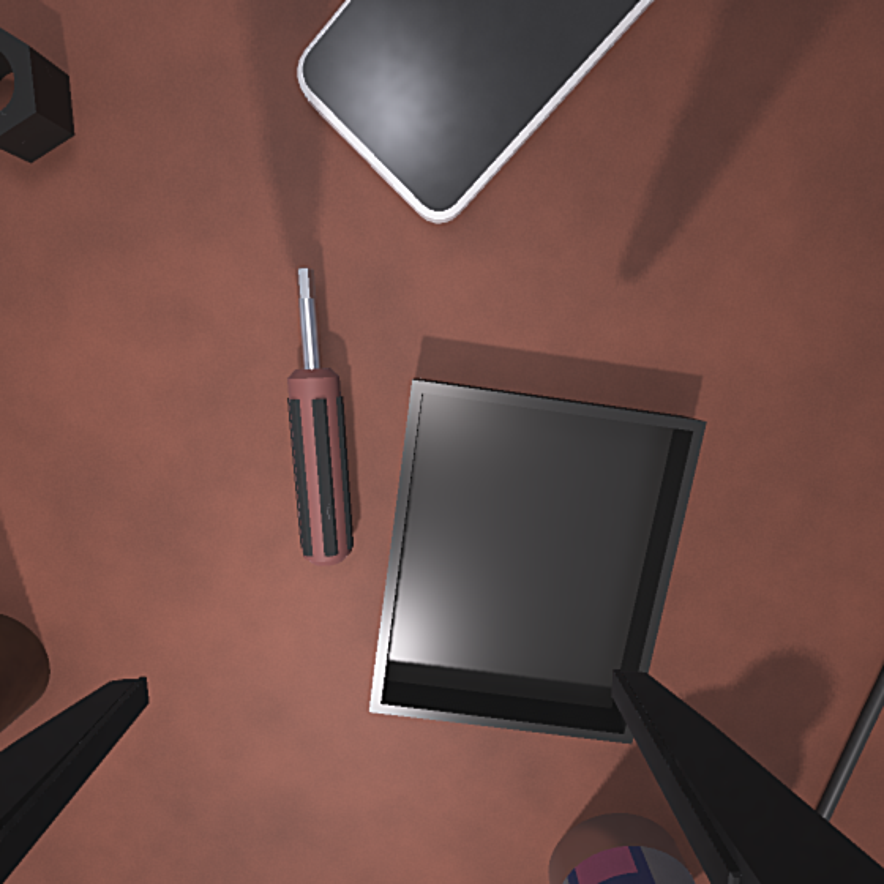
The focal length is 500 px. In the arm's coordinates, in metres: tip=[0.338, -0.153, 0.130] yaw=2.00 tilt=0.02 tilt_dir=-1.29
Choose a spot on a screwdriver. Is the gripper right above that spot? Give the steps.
Screwdriver: at (318, 442)
Spot straight below the gripper: (411, 521)
Offset right in the picture ≈ -0.031 m
Offset up in the picture ≈ 0.034 m
Picture right, in the arm's axes = (cos(yaw), sin(yaw)) = (cos(2.00), sin(2.00)) = (-0.416, 0.909)
Picture up, in the arm's axes = (-sin(yaw), cos(yaw)) = (-0.909, -0.416)
Move = offset right · picture right + offset up · picture up = -0.031 · (-0.416, 0.909) + 0.034 · (-0.909, -0.416) = (-0.018, -0.042) m
Goal = tip + move = (0.338, -0.153) + (-0.018, -0.042) = (0.320, -0.195) m
Distance to move = √((-0.018)² + (-0.042)²) = 0.046 m
Lined up (within 0.02 m)? 0.046 ≥ 0.02, so no
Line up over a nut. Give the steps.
Nut: at (33, 101)
Spot straight below the gripper: (411, 521)
Offset right in the picture ≈ -0.114 m
Offset up in the picture ≈ 0.140 m
Picture right, in the arm's axes = (cos(yaw), sin(yaw)) = (cos(2.00), sin(2.00)) = (-0.416, 0.909)
Picture up, in the arm's axes = (-sin(yaw), cos(yaw)) = (-0.909, -0.416)
Move = offset right · picture right + offset up · picture up = -0.114 · (-0.416, 0.909) + 0.140 · (-0.909, -0.416) = (-0.080, -0.162) m
Goal = tip + move = (0.338, -0.153) + (-0.080, -0.162) = (0.258, -0.315) m
Distance to move = √((-0.080)² + (-0.162)²) = 0.181 m
Lined up before the move (within 0.02 m)? 0.181 ≥ 0.02, so no
